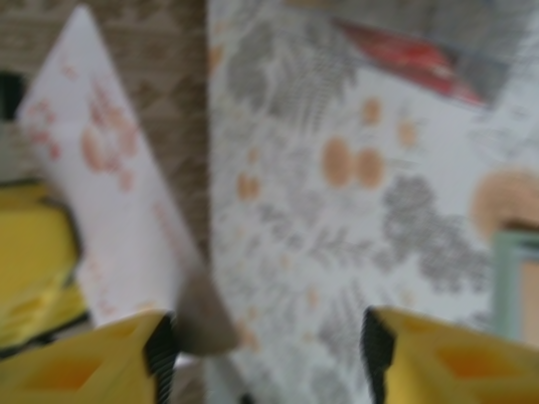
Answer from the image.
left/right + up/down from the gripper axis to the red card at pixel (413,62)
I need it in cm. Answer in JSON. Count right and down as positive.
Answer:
{"right_cm": 7.6, "down_cm": -4.0}
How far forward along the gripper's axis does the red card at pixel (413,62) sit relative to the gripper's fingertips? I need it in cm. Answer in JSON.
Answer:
{"result_cm": 13.5}
